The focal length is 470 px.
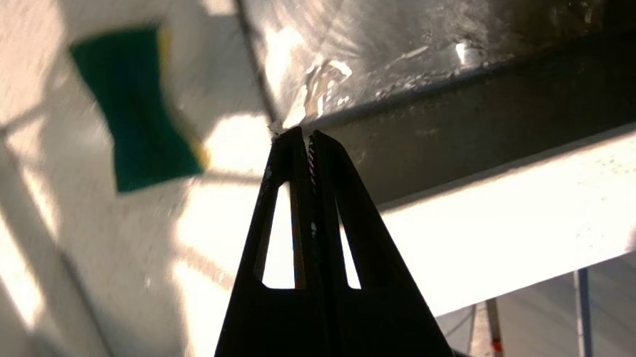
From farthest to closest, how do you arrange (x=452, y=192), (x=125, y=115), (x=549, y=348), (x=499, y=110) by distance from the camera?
(x=549, y=348) → (x=499, y=110) → (x=452, y=192) → (x=125, y=115)

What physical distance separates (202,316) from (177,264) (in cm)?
4.4

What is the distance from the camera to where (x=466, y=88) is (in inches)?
20.66

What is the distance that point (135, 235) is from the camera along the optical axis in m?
0.309

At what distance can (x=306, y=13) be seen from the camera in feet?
1.632

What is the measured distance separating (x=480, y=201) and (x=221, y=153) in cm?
19.6

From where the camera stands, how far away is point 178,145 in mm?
287

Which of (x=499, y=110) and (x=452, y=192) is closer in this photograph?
(x=452, y=192)

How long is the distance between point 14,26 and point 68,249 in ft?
0.481

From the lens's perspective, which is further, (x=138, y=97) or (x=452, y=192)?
(x=452, y=192)

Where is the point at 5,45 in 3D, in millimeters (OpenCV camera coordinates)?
(-185, -79, 253)

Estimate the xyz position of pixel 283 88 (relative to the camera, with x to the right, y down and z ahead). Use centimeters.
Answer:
(-4.0, -10.0, 51.1)

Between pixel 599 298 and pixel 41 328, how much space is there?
0.959 m

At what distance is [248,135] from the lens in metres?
0.310

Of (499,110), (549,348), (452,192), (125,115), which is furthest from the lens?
(549,348)

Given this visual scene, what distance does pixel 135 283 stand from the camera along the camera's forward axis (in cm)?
31.8

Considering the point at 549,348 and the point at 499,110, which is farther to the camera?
the point at 549,348

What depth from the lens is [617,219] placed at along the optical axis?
39.6 centimetres

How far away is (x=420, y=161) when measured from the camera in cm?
39.6

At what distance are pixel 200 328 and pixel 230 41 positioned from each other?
0.673ft

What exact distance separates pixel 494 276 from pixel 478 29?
0.978 feet

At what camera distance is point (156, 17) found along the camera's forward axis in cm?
27.2

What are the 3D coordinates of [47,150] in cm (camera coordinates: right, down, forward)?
(-17.2, -1.8, 27.7)
